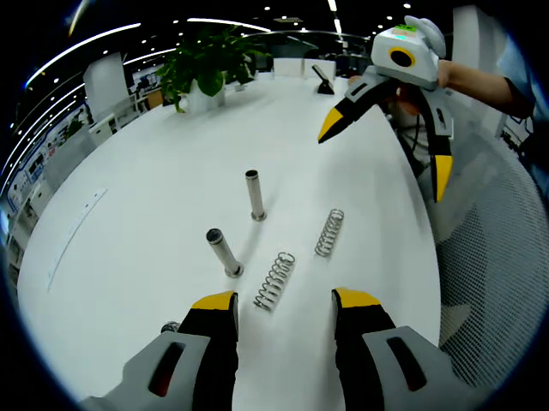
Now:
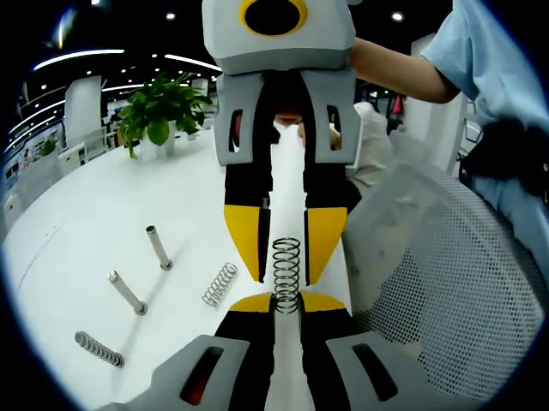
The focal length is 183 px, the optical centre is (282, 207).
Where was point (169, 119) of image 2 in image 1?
[222, 69]
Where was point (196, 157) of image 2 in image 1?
[253, 106]
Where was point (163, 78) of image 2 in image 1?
[207, 31]
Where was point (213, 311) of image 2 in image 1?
[326, 262]
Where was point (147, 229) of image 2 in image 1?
[247, 174]
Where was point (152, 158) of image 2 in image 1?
[202, 111]
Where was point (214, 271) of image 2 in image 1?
[320, 219]
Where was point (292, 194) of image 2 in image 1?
[368, 145]
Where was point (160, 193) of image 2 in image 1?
[226, 141]
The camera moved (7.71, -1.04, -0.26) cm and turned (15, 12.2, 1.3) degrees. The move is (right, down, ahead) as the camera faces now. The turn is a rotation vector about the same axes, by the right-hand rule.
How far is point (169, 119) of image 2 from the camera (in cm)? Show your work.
Same point in image 1: (222, 69)
Lens distortion: too large to triangulate
Depth by eye ≈ 43.9 cm
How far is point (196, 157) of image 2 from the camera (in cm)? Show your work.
Same point in image 1: (253, 106)
Lens distortion: too large to triangulate
Depth by eye ≈ 53.8 cm
